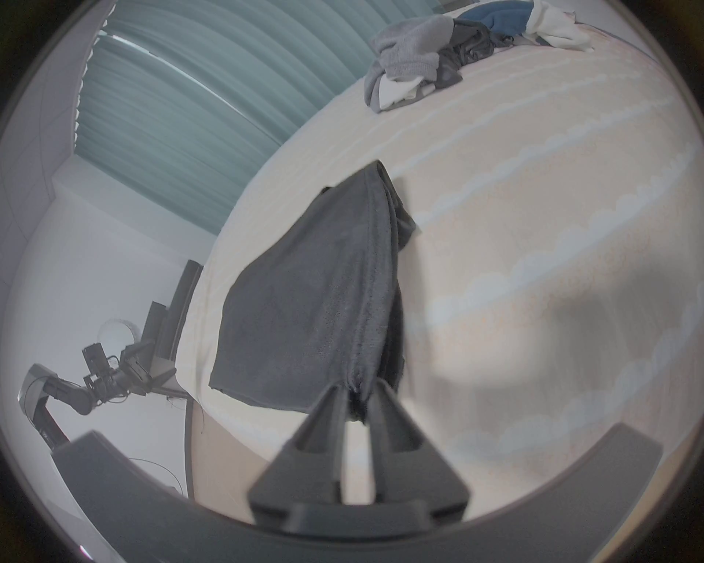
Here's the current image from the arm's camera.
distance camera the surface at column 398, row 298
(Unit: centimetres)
Roughly 11.9 cm
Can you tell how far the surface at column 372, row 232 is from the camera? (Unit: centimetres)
Roughly 12.5 cm
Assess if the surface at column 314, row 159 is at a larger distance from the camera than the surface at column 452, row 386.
Yes
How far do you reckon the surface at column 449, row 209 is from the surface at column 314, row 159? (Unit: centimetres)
Roughly 37.2 cm
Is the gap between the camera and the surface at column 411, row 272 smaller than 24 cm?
Yes
